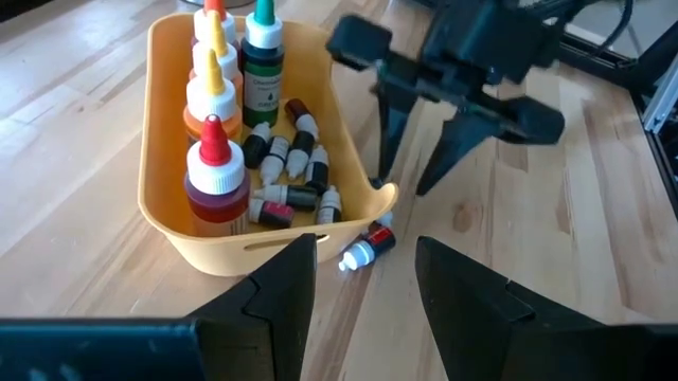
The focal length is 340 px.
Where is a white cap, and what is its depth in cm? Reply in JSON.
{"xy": [262, 35], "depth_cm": 24.3}
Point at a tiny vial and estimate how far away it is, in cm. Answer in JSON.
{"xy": [271, 215], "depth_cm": 24.9}
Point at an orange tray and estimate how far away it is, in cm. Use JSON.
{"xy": [227, 255], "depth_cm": 19.0}
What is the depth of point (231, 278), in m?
0.237
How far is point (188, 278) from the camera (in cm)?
23.1
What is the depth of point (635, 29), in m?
0.563
